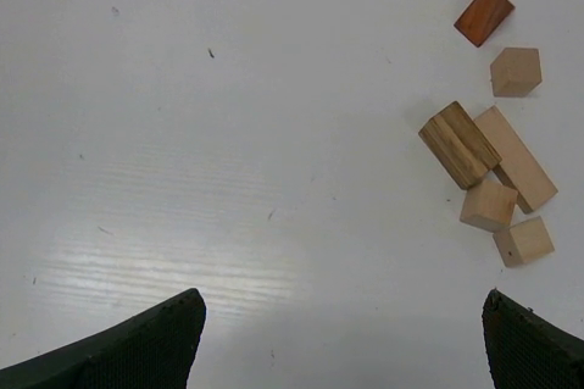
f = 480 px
**Centring the small tan cube seen at column 488, row 207 horizontally in the frame: does it need to travel right or left?**
left

**Is the small tan cube seen at column 488, row 207 too wide for a 58 mm grip? Answer yes or no.**
no

**if the fingers only open to 100 mm, is the light-tan wooden cube seen at column 515, row 71 too wide for them? Answer yes or no.**
no

**Toward the long tan block seen at column 518, row 171 in the image: is the light-tan wooden cube seen at column 515, row 71 moved up or down?**
down

**The camera is staying still. Which way should the long tan block seen at column 518, row 171 move so it's centred from side to side in the photo?**
left

**To get the light-tan wooden cube seen at column 515, row 71 onto the small tan cube seen at column 488, row 207, is the required image direction down or up?**
down

